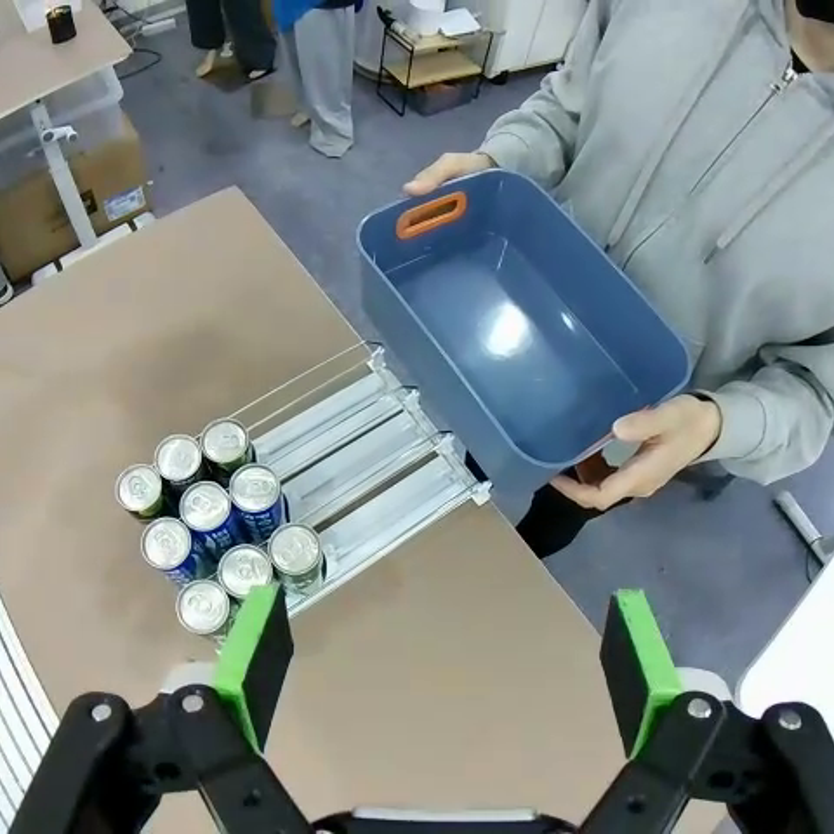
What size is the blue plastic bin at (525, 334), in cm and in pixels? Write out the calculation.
True span ≈ 28.8 cm
Opposite edges: (408, 201), (607, 435)
Span in the image = √((607 − 408)² + (435 − 201)²) = 307 px
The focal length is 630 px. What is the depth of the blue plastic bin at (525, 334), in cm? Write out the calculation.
Distance from the camera = focal length × true span / span in the image = 630 × 28.8 / 307 = 59.1 cm
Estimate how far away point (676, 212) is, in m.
0.51
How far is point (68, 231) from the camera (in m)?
1.77
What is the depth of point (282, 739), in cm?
62.1
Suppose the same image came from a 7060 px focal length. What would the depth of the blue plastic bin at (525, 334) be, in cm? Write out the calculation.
Distance from the camera = focal length × true span / span in the image = 7060 × 28.8 / 307 = 662.3 cm
